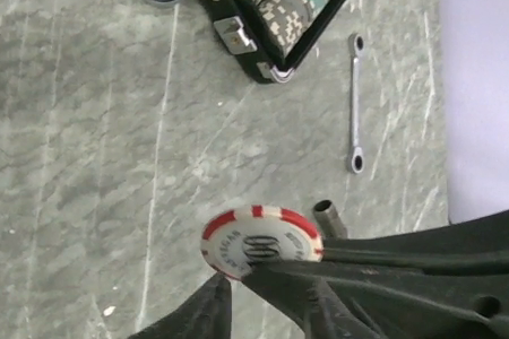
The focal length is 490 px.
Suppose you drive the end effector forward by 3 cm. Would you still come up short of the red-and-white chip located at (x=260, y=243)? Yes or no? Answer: No
